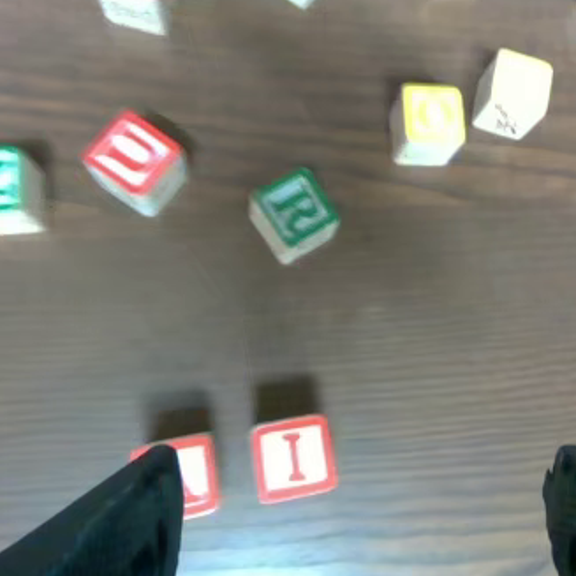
Query: how should u move the fingers to reach the yellow block (side, height, depth)
Result: 35mm to the right, 17mm up and 212mm forward.
